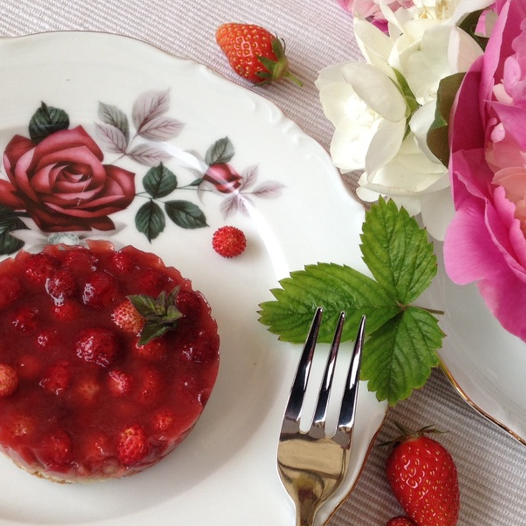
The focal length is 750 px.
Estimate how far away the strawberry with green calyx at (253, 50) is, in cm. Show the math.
Opposite edges: (217, 29), (302, 84)
Physical size ≈ 3.9 cm
Size in the image = √((302 - 217)² + (84 - 29)²) = 101 px
Distance = focal length × physical size / size in the image = 750 × 3.9 / 101 = 29.0 cm
